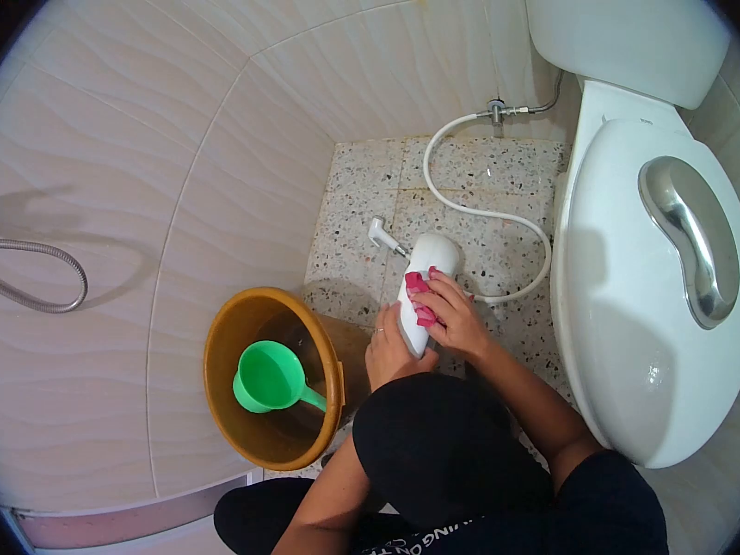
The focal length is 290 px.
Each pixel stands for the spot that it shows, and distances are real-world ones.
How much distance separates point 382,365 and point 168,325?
42.3 centimetres

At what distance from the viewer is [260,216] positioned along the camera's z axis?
67.9cm

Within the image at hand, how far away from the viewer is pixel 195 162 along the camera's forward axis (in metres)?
0.474

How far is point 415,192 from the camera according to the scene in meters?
0.773

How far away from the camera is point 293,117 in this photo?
2.338ft

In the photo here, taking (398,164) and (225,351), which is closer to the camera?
(225,351)

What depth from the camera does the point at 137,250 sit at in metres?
0.397

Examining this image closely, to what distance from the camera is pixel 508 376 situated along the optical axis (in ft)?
1.196

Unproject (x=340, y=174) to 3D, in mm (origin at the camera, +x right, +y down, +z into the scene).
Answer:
(-97, -334, 880)

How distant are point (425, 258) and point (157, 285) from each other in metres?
0.507

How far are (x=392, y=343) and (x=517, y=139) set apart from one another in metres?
0.681

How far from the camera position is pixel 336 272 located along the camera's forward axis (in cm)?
82.4

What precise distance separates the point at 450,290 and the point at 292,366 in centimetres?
34.5

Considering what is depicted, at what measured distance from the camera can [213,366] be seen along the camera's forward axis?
534 mm

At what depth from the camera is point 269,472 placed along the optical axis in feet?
2.590

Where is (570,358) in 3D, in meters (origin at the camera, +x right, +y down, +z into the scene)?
(0.210, 0.083, 0.236)

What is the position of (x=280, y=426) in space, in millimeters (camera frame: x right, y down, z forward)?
(-195, 320, 533)

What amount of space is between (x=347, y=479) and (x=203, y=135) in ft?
2.202

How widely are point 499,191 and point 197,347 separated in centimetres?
81.8
